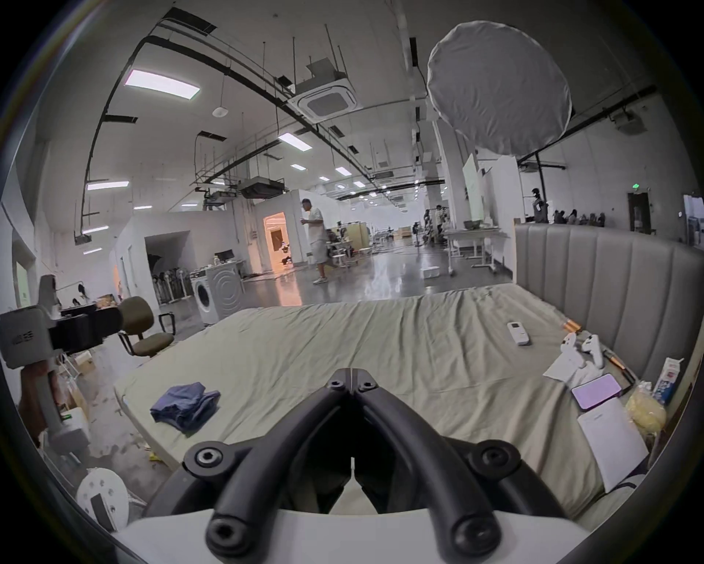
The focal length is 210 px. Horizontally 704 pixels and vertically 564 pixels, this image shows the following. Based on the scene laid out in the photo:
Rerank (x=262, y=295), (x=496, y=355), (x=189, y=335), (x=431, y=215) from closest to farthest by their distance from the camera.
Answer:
(x=496, y=355) < (x=189, y=335) < (x=262, y=295) < (x=431, y=215)

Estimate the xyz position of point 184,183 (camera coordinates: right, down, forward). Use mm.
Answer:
(-5744, -3384, 5071)

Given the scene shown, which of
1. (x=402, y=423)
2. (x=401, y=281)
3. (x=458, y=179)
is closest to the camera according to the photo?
(x=402, y=423)

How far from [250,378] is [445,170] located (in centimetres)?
635.3

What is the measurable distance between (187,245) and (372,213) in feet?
21.854

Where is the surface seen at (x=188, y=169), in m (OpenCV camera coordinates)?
(-5.322, -3.678, 4.719)

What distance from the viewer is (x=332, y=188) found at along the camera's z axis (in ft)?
24.705

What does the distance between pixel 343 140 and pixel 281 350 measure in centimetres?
796.8

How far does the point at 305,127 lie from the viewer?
3768mm

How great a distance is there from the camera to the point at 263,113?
3.959 m

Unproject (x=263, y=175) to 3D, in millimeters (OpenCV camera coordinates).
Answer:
(-3226, -3899, 6527)

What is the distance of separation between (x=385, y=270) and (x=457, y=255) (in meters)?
1.956

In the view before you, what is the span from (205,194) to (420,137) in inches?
301.97

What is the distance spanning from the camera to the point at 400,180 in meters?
6.979

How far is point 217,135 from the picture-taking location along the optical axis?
4.304m

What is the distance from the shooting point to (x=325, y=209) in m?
7.442

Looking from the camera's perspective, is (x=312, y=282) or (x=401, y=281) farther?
(x=312, y=282)

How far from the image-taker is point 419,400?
42.9 centimetres

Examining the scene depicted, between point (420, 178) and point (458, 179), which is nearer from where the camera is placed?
point (458, 179)

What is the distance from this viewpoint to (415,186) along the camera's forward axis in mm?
6592

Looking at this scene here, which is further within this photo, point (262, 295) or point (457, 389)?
point (262, 295)

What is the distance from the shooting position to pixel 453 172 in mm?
4790

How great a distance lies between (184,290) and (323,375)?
275.97 inches
